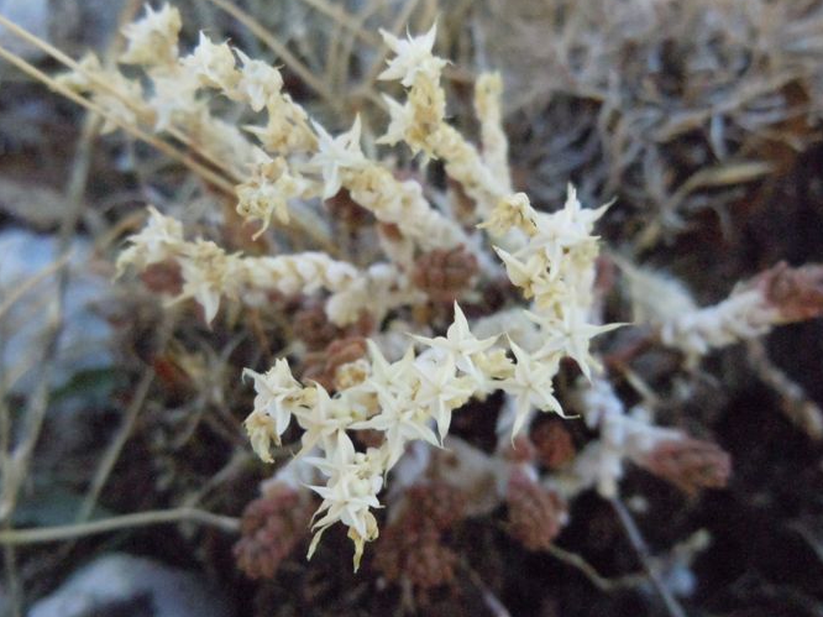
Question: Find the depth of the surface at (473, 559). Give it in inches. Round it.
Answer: Maybe 8 inches.

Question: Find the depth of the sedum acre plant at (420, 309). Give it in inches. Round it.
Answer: Maybe 7 inches.

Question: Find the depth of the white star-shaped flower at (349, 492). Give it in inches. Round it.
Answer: Maybe 6 inches.

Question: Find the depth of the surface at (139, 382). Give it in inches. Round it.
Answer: Maybe 8 inches.

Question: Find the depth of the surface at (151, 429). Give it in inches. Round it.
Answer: Maybe 8 inches.

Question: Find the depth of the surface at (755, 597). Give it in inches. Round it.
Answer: Maybe 8 inches.

